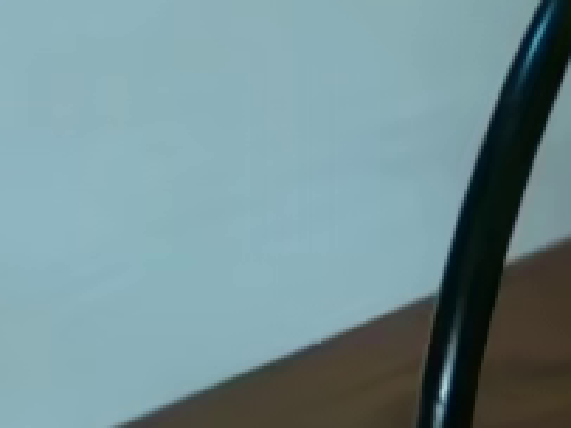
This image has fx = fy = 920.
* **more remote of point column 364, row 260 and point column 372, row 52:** Point column 364, row 260.
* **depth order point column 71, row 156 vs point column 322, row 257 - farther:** Point column 322, row 257.
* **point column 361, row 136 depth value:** 0.510 meters.
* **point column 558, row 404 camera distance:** 0.533 meters.
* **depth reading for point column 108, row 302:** 0.576 meters.
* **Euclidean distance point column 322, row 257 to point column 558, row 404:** 0.170 meters.
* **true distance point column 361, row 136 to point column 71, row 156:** 0.154 meters.
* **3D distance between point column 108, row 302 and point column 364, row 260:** 0.159 meters.
